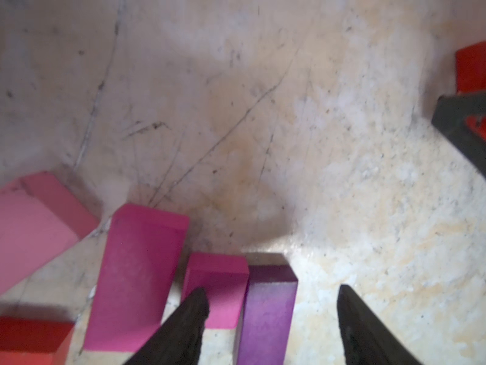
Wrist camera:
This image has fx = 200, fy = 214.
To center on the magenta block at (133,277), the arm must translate left.
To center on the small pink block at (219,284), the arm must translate left.
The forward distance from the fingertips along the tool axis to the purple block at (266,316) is 6 mm.
